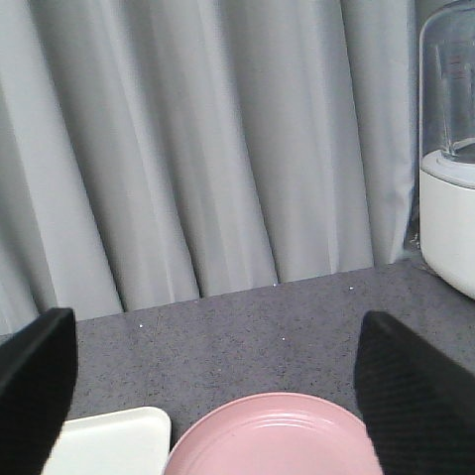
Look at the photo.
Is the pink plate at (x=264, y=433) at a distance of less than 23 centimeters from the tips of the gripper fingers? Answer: nope
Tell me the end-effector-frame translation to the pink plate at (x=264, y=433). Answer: right 4.5 centimeters, down 29.9 centimeters, forward 27.8 centimeters
